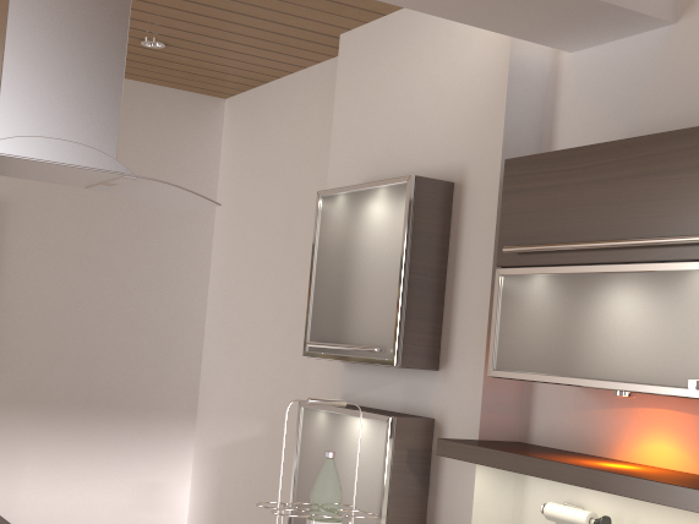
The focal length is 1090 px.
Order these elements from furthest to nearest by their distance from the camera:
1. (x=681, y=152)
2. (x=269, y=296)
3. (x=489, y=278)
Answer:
(x=269, y=296)
(x=489, y=278)
(x=681, y=152)

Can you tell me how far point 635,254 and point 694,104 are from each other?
55cm

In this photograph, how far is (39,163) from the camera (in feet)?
7.04

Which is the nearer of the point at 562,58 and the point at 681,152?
the point at 681,152

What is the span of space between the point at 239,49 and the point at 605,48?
6.04ft

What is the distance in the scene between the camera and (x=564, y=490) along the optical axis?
3.10m

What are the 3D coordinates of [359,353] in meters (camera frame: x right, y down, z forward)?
(0.03, 0.30, 3.54)

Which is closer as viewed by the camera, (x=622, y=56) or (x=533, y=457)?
(x=533, y=457)

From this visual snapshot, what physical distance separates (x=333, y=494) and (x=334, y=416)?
93cm

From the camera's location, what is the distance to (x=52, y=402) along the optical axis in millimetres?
4996

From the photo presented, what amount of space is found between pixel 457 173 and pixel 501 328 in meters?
0.70

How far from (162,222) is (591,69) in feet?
8.76

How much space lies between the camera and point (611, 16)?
2.95m

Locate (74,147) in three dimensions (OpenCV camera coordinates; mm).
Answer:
(-555, -231, 2172)

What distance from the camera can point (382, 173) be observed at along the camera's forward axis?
12.6ft

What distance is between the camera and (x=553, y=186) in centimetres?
282

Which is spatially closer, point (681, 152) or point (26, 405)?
point (681, 152)

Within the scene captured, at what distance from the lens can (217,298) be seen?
5.32 metres

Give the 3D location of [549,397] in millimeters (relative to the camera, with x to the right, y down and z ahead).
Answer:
(584, 398, 3204)

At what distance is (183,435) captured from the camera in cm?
533

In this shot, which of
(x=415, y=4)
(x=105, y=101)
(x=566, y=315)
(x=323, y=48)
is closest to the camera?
(x=105, y=101)

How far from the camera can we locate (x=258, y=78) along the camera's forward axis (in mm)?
5034
